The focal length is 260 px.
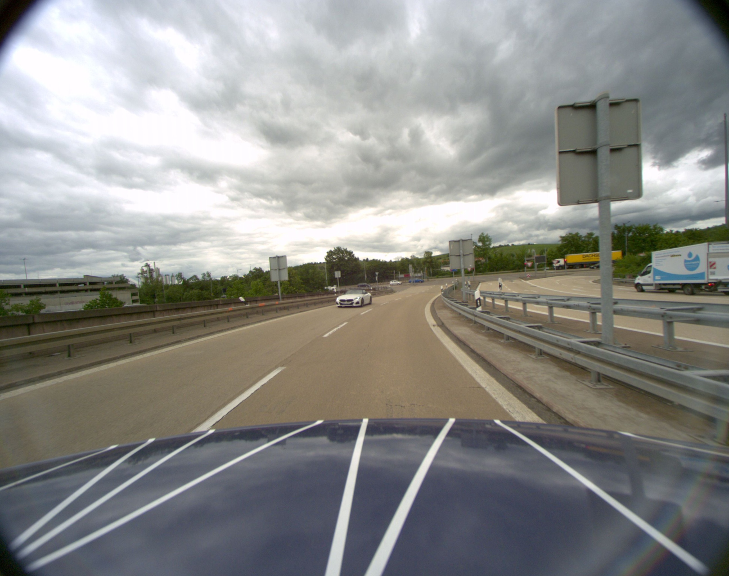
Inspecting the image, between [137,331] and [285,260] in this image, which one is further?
[285,260]

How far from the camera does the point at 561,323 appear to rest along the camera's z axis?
772 centimetres

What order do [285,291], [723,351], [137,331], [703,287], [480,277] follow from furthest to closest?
[480,277]
[285,291]
[703,287]
[137,331]
[723,351]

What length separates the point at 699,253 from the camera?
14627 millimetres

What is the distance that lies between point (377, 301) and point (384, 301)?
886mm

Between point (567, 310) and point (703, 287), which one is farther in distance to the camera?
point (703, 287)

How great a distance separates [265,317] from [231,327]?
3.08 meters

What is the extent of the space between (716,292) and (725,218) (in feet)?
166

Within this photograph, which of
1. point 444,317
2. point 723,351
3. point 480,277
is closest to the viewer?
point 723,351

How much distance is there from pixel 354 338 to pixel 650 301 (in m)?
15.9

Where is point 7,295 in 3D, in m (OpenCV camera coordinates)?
(-33.75, 0.45, 24.12)

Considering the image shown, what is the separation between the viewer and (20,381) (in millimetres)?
4647

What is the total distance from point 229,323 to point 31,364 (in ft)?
17.8

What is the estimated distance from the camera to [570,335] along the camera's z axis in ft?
18.4

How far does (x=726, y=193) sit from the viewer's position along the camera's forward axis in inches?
1680

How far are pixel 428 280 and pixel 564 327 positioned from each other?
241ft

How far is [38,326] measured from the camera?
5799 millimetres

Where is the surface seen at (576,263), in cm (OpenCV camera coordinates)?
(5887, -771, 7140)

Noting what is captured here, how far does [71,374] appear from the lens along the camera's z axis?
16.4 feet

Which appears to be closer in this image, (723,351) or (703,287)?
(723,351)

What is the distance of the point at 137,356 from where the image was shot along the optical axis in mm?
6244

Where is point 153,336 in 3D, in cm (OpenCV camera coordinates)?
(-716, 153, 863)

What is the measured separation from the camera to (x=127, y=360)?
5.99 metres
